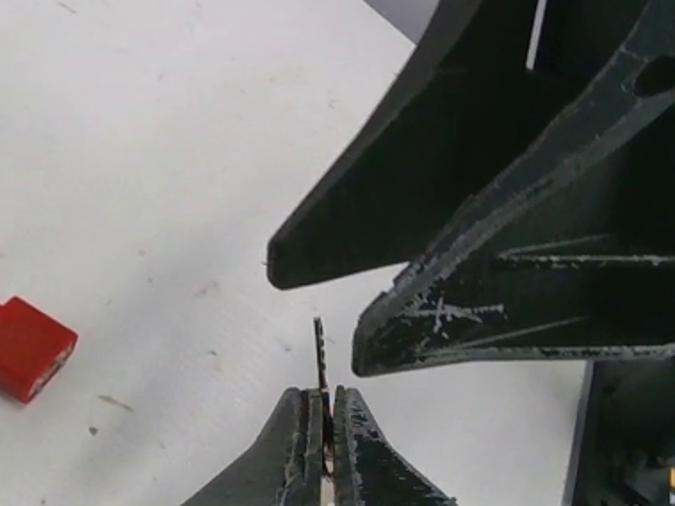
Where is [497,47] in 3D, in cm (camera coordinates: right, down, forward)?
(4.1, -5.3, 18.6)

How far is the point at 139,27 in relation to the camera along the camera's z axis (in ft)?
1.512

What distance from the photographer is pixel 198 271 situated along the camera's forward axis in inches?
14.17

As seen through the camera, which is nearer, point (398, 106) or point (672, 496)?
point (398, 106)

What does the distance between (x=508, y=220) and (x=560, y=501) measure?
0.314 metres

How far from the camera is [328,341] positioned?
0.379 meters

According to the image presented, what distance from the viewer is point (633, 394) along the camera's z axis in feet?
1.479

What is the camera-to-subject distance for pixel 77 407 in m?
0.280

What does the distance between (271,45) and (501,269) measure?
16.72 inches

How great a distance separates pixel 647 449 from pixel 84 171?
15.14 inches

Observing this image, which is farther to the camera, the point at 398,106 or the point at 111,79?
the point at 111,79

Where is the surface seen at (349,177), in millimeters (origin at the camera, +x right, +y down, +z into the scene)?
(3, -19, 180)

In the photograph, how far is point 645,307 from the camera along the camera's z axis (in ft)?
0.539

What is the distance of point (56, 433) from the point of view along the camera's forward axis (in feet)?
0.883

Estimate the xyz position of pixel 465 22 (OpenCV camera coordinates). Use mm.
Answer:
(32, -57, 181)

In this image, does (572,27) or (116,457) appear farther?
(116,457)

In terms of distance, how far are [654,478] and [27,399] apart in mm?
387

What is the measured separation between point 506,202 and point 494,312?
0.026 m

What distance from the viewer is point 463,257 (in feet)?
0.468

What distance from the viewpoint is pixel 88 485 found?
26.3 cm

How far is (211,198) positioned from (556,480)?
0.862 ft

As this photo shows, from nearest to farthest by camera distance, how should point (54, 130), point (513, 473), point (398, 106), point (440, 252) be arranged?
1. point (440, 252)
2. point (398, 106)
3. point (54, 130)
4. point (513, 473)

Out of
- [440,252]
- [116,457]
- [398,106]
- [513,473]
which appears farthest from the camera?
[513,473]
